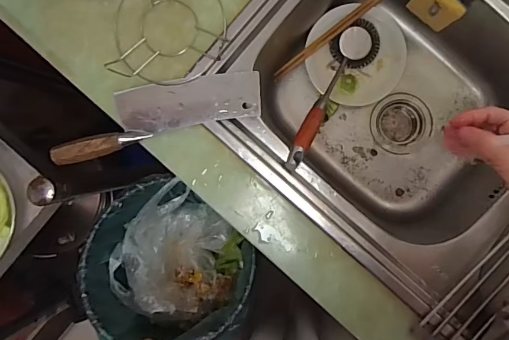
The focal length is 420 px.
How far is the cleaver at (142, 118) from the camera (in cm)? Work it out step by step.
Edge pixels: (50, 151), (260, 95)
Real size across the line of sight ~ 29.4 cm
Apparent size = sqrt((260 - 50)**2 + (151 - 95)**2) = 217 px
Distance from the camera = focal length * real size / apparent size = 420 * 29.4 / 217 = 56.9 cm
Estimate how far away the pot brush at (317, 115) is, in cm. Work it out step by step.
Edge pixels: (357, 22), (291, 171)
Real size across the line of sight ~ 25.4 cm
Apparent size = sqrt((357 - 291)**2 + (171 - 22)**2) = 163 px
Distance from the camera = focal length * real size / apparent size = 420 * 25.4 / 163 = 65.4 cm
